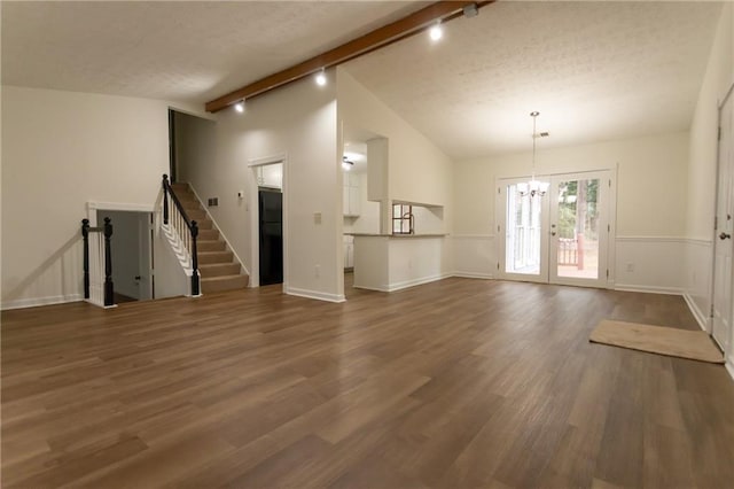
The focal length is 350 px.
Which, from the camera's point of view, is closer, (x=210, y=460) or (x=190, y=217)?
(x=210, y=460)

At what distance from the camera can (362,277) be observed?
616 cm

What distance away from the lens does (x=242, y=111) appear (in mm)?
6117

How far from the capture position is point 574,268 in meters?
6.50

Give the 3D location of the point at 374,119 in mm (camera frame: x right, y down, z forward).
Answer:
(117, -1952, 5465)

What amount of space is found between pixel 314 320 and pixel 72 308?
3.26 meters

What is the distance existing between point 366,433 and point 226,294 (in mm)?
4385

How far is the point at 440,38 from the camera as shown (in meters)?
4.04

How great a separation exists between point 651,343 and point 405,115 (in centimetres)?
464

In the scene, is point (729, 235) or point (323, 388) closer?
point (323, 388)

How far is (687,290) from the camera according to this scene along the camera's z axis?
5.08m

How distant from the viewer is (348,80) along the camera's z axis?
4.96 meters

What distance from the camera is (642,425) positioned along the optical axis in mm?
1748

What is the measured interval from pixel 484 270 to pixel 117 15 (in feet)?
23.2

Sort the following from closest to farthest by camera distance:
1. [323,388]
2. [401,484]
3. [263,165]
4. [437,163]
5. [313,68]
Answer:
[401,484], [323,388], [313,68], [263,165], [437,163]

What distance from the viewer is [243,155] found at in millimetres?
6152

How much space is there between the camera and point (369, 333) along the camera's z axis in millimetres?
3359

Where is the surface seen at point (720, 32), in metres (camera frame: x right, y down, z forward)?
(3.33, -1.99, 3.28)

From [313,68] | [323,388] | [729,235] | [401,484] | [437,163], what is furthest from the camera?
[437,163]

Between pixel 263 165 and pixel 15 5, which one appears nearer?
pixel 15 5

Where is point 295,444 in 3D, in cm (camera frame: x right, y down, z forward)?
(-32, 90, 157)

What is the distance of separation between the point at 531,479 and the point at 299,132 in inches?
196

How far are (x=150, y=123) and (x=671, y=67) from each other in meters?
7.35
